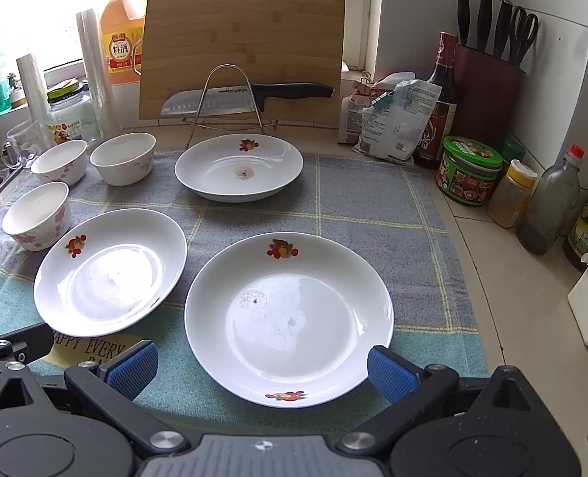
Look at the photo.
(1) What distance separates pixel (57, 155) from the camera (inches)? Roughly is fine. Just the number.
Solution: 18
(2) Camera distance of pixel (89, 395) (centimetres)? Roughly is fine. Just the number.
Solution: 6
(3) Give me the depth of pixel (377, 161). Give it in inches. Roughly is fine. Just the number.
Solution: 21
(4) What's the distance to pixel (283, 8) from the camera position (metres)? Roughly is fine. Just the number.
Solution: 0.45
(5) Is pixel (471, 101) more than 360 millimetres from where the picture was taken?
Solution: Yes.
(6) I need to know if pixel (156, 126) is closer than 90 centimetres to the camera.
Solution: Yes.
